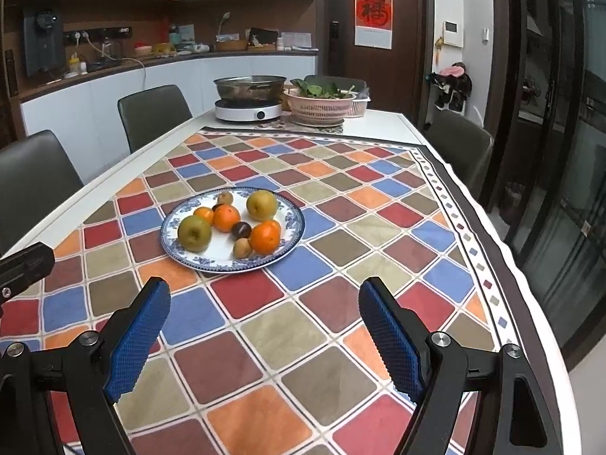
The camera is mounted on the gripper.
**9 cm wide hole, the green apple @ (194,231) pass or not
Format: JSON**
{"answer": true}

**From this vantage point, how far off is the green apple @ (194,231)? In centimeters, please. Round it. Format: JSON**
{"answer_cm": 37}

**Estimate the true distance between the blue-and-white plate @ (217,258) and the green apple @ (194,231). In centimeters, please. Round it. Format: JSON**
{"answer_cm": 5}

